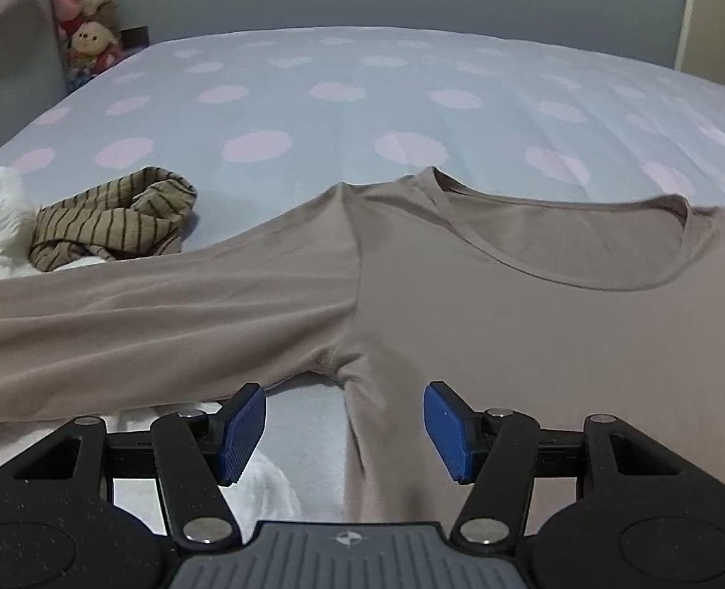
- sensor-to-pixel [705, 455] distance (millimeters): 190
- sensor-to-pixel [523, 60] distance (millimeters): 735
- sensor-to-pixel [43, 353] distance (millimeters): 182
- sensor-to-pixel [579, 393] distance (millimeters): 225
